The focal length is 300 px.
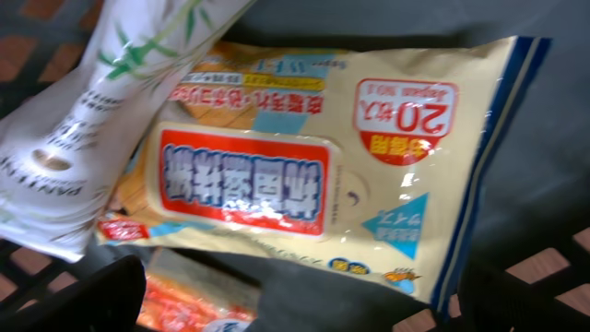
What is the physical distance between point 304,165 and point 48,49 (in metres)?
0.121

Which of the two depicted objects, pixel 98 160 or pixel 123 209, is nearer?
pixel 98 160

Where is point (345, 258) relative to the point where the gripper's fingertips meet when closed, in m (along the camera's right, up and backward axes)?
(0.024, -0.010, -0.046)

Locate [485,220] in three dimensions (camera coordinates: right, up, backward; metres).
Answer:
(0.107, -0.031, -0.169)

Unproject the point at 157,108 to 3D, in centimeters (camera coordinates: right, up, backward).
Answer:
(-6.4, 2.7, -13.8)

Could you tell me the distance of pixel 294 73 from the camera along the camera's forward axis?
12.1cm

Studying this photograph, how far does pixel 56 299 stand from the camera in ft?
0.212

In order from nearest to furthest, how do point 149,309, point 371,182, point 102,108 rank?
point 102,108, point 371,182, point 149,309

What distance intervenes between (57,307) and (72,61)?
0.418 ft

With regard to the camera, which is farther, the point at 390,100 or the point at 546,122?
the point at 546,122

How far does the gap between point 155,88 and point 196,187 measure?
0.049 meters

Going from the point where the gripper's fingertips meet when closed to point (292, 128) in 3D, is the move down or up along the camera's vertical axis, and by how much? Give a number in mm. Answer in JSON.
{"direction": "up", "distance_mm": 50}

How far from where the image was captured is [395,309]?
0.624 feet

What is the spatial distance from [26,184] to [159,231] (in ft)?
0.244

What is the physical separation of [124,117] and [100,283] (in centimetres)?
6.7

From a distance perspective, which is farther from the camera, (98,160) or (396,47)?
(396,47)

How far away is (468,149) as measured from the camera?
0.393 ft

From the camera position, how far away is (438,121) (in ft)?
0.375

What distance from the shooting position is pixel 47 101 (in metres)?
0.118

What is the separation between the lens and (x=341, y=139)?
12.1 cm

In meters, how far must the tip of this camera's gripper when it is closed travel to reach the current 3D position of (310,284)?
0.116

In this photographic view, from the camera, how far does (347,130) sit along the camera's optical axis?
0.393 ft

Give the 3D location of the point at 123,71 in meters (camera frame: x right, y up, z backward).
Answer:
(-0.055, 0.031, -0.095)

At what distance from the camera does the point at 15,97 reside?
0.136 meters

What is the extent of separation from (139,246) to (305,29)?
0.587 ft

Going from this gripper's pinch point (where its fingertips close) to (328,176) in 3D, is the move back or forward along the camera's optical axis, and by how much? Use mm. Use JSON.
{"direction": "forward", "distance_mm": 31}

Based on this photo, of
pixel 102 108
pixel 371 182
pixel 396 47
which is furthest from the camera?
pixel 396 47
